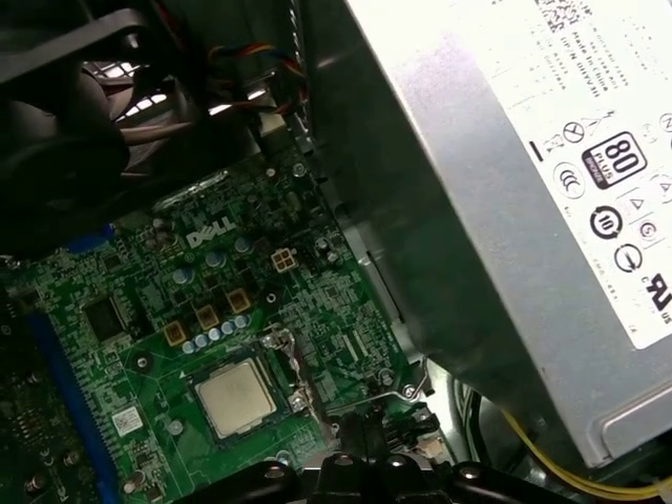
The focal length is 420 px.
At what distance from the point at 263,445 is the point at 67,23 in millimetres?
196

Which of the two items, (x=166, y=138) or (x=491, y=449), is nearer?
(x=166, y=138)

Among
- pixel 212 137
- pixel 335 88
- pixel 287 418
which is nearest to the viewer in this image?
pixel 335 88

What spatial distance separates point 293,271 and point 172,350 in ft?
0.248

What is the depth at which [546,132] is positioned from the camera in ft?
0.276

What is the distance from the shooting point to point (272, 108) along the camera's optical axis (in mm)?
180

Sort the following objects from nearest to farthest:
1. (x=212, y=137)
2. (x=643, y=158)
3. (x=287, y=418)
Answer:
1. (x=643, y=158)
2. (x=212, y=137)
3. (x=287, y=418)

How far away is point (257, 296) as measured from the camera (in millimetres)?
221

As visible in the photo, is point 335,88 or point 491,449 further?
point 491,449

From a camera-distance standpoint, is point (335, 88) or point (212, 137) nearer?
point (335, 88)

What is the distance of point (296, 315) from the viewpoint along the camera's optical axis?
22.1 centimetres

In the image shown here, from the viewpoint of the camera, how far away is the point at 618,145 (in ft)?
0.277

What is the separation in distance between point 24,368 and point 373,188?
17.8 cm

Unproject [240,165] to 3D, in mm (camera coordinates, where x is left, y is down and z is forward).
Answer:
(51, -50, 225)

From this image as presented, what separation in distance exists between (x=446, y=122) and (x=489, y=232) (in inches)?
0.94

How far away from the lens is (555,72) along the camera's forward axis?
0.278 feet

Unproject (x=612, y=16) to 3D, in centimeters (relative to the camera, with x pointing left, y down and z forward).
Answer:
(-5.8, -5.0, 8.6)

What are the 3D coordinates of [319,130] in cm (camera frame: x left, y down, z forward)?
(0.7, -6.0, 19.5)

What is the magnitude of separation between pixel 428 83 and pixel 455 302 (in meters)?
0.058

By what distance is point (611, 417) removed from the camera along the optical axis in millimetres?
80

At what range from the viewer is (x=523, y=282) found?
3.23 inches

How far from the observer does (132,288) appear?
0.220 m

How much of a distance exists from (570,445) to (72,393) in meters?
0.222
